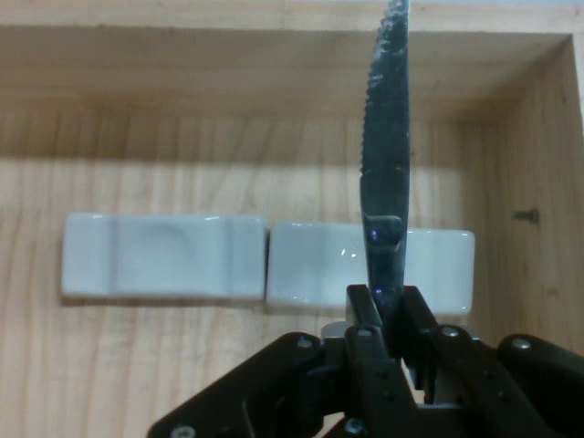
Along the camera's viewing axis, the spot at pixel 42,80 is 30 centimeters out.
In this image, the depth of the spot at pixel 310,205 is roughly 32 centimeters.
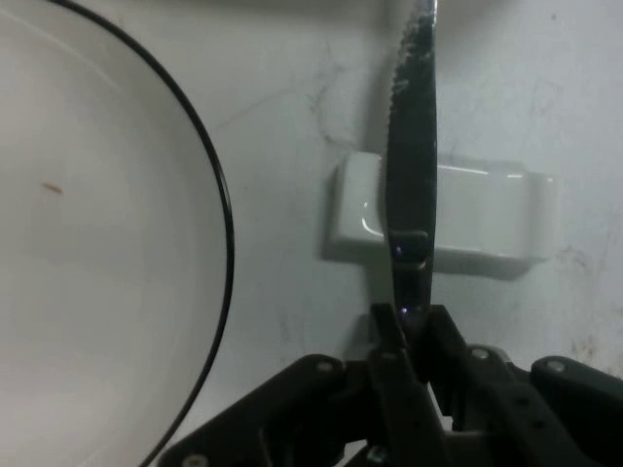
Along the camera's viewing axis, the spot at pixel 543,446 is 9 centimeters out.
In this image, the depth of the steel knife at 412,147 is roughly 18 centimeters.
